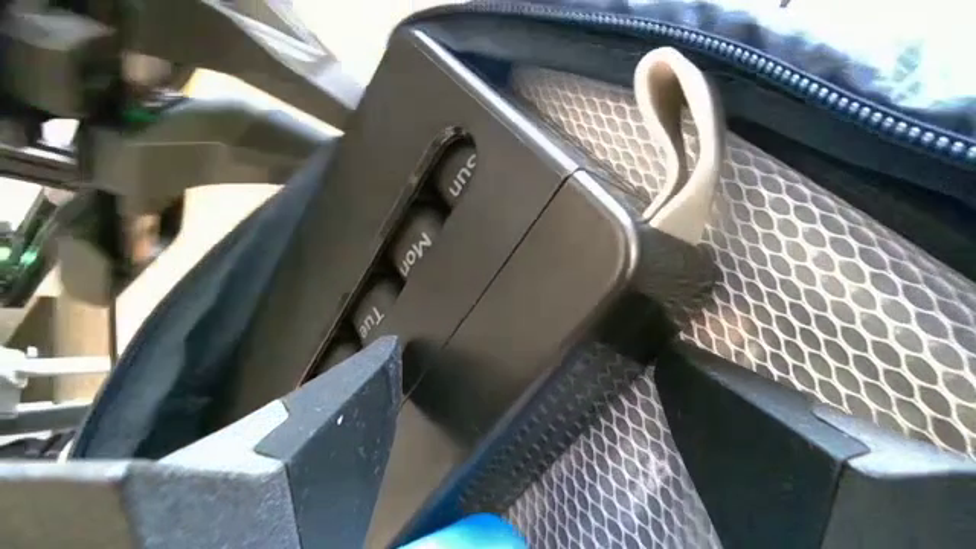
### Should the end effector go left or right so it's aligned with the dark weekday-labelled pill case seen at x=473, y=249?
left

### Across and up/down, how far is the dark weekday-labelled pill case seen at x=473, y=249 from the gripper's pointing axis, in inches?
0.5 inches to the left, 0.9 inches up

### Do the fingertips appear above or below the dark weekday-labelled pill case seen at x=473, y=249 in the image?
below

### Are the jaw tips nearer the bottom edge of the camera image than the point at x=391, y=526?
no

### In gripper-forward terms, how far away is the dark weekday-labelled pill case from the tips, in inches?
0.2 inches

